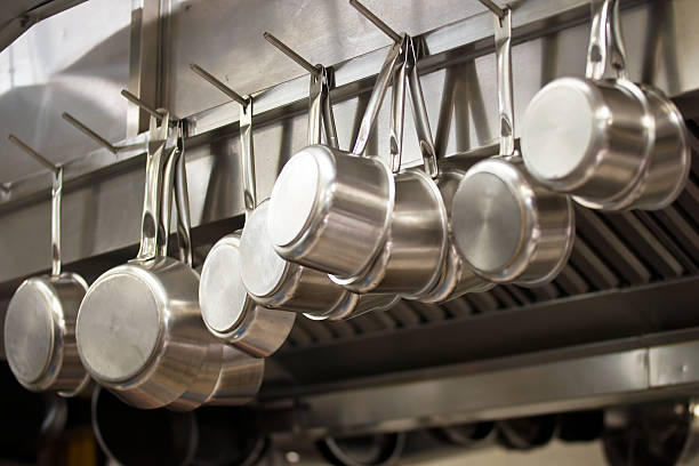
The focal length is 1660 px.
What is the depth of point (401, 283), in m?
1.891
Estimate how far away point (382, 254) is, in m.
1.865
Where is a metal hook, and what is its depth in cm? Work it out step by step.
Position in the image: (218, 85)
Edge pixels: (190, 64), (247, 104)
Apparent size = √((247 − 190)² + (104 − 64)²) = 70 px
True size ≈ 9.1 cm
Distance from the camera = focal length × true size / apparent size = 1660 × 9.1 / 70 = 215.8 cm
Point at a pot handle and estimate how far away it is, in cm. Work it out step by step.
Position in the image: (505, 81)
Edge pixels: (503, 9), (507, 155)
Apparent size = √((507 − 503)² + (155 − 9)²) = 146 px
True size ≈ 16.6 cm
Distance from the camera = focal length × true size / apparent size = 1660 × 16.6 / 146 = 188.7 cm
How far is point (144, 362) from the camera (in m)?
2.114
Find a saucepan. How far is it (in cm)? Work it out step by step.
Position in the image: (159, 314)
Edge pixels: (152, 118), (173, 408)
Apparent size = √((173 − 152)² + (408 − 118)²) = 291 px
True size ≈ 37.8 cm
Distance from the camera = focal length × true size / apparent size = 1660 × 37.8 / 291 = 215.6 cm
